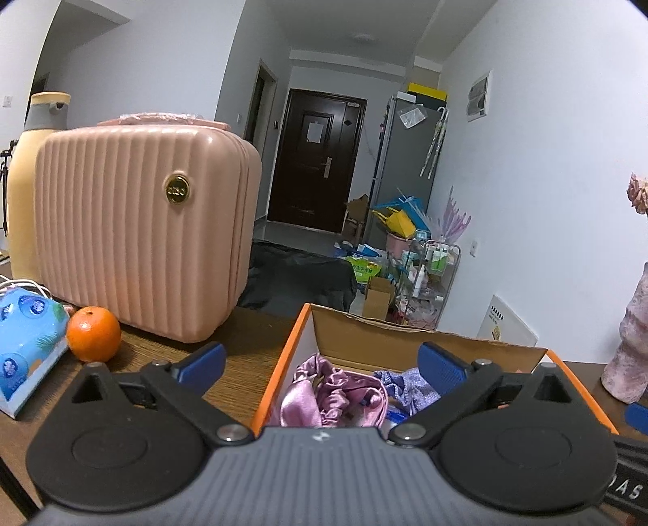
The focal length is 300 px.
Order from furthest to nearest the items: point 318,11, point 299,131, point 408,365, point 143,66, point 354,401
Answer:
point 299,131 > point 318,11 > point 143,66 > point 408,365 > point 354,401

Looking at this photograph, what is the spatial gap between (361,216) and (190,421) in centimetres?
401.2

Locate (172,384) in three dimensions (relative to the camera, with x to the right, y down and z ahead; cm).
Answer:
(-4.4, 3.4, 7.8)

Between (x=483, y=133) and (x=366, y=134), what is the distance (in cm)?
278.7

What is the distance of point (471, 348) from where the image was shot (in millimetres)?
316

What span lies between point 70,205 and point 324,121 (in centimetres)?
441.4

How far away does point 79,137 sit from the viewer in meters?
0.227

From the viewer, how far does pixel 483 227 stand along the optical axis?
150.2 cm

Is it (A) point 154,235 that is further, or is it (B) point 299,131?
(B) point 299,131

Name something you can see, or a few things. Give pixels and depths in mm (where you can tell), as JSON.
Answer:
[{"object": "pink satin scrunchie", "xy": [335, 394], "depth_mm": 169}, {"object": "orange-rimmed cardboard box", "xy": [425, 338]}, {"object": "blue tissue pack", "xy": [24, 335]}, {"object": "pink ribbed suitcase", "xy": [138, 239], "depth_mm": 261}]

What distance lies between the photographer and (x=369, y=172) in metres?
4.317

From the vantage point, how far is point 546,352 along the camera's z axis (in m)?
0.306

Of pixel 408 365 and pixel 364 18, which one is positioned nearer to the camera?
pixel 408 365

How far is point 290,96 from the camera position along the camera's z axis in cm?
399.8

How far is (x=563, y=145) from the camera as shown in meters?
0.817

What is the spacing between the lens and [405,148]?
2555 millimetres

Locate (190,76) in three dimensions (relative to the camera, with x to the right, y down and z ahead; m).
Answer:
(-1.125, -1.663, 2.026)

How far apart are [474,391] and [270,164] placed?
14.526ft
